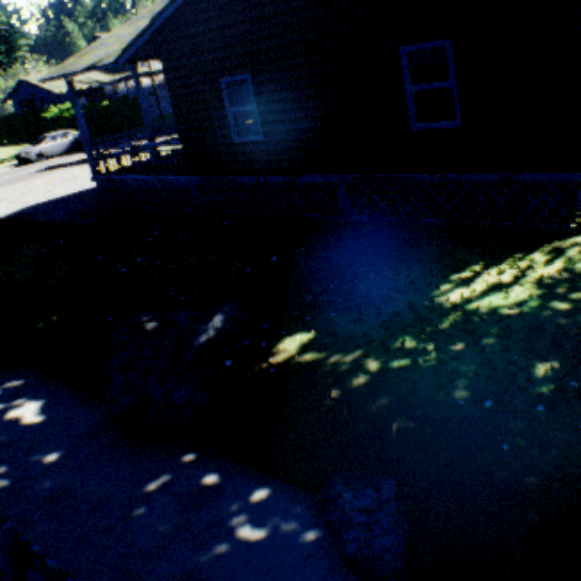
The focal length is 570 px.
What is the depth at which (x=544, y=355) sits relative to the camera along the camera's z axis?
653 centimetres

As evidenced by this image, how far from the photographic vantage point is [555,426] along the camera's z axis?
5.62 meters

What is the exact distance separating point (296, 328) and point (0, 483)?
4440 millimetres

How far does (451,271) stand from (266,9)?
6922 mm

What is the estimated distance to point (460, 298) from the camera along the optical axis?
829cm

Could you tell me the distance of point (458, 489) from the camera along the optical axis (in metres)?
5.22

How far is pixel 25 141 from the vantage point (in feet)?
199

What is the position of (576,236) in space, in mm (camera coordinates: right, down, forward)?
(4836, -961, 9430)

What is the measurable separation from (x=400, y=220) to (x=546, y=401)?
640 cm

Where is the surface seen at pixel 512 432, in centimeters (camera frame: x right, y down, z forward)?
(212, 128, 568)

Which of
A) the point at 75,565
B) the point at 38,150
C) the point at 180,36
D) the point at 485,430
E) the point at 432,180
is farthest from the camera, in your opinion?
the point at 38,150

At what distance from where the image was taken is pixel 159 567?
655 cm

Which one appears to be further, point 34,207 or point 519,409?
point 34,207

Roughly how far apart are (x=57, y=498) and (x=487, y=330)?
579 cm

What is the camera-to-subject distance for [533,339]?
6981 millimetres

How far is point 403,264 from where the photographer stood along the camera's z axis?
982cm

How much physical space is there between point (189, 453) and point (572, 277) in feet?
19.2

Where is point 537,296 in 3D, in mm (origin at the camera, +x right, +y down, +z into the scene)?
(3415, 32, 7882)

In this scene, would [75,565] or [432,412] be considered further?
[75,565]

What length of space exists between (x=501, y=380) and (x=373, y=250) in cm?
468

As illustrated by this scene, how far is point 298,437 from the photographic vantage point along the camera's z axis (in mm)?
7172

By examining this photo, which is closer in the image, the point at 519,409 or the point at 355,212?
the point at 519,409

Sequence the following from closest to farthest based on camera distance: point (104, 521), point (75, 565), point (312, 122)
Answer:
point (75, 565), point (104, 521), point (312, 122)
